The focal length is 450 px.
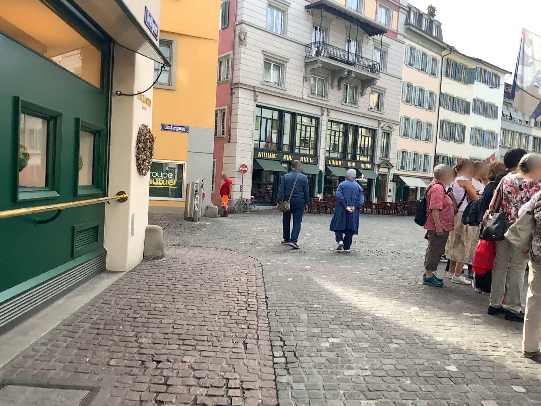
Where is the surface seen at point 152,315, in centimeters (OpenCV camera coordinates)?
(-106, 104, 418)

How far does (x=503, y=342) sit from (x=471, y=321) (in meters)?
0.53

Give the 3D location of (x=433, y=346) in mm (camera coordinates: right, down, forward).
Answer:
(1344, 1154, 3623)

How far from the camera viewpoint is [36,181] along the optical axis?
4.14m

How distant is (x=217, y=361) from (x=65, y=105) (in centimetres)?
278

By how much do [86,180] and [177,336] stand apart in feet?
7.13

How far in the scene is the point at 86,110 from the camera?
483 cm

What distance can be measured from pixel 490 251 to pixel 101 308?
385cm

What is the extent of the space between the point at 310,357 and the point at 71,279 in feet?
8.48

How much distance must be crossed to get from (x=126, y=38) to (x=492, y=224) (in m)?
4.06

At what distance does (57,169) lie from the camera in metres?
4.20

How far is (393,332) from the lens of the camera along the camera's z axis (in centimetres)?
397

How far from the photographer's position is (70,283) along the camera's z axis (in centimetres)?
447

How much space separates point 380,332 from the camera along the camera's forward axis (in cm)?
397

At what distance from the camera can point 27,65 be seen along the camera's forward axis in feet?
11.7

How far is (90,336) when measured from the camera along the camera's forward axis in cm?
355

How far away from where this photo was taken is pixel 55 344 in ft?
10.9

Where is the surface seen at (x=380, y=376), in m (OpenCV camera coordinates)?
(0.78, 1.18, 3.07)
